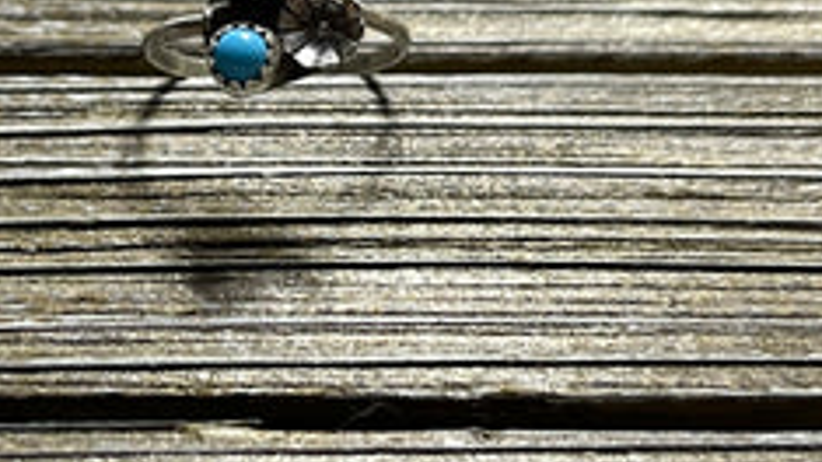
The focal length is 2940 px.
Give me the depth of the silver ring at column 197, row 50. (in cm)
23.4cm, roughly.
